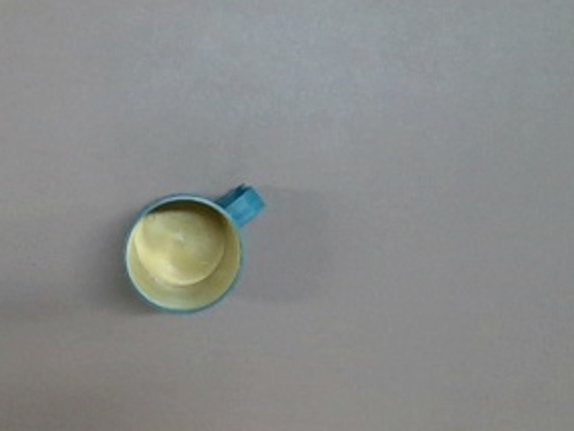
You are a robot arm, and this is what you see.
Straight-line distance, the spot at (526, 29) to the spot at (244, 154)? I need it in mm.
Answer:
about 230 millimetres
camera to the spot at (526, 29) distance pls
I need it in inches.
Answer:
about 25.3 inches
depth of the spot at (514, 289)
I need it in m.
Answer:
about 0.657 metres
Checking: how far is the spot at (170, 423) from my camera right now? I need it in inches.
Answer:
about 24.6 inches
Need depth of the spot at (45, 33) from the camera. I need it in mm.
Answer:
about 589 millimetres
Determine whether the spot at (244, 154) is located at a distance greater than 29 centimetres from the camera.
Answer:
yes
